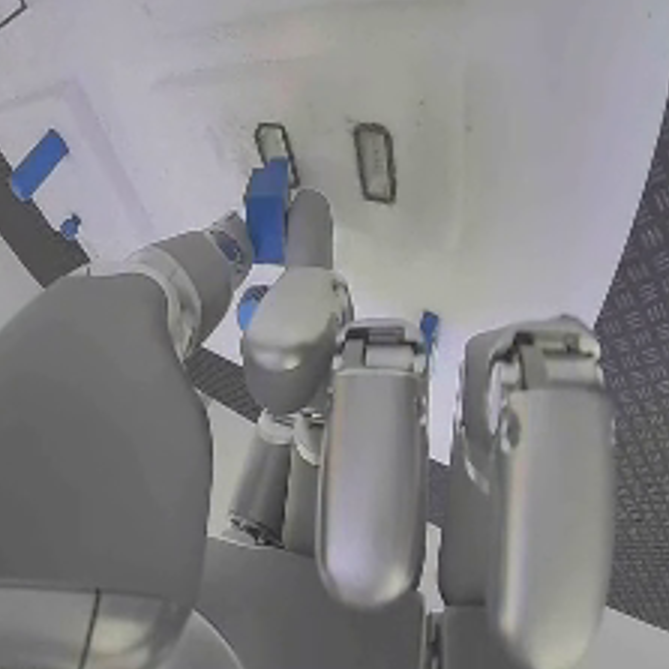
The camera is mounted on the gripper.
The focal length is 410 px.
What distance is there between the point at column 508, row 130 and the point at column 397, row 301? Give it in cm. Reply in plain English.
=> The distance is about 8.2cm.
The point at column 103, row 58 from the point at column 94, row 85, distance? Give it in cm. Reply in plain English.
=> Straight line: 2.1cm.
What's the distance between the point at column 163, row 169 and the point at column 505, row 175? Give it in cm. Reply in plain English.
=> Around 15.1cm, point to point.
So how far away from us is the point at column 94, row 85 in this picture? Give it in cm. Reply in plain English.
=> It's roughly 15.7cm from the lens.
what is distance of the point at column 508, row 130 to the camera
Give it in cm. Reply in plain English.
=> Its depth is about 10.3cm.
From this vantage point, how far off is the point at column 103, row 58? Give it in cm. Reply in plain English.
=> Its depth is about 14.2cm.
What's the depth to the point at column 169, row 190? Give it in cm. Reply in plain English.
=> Roughly 19.2cm from the viewpoint.
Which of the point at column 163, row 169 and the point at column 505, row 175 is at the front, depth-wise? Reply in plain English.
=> The point at column 505, row 175 is nearer the lens.
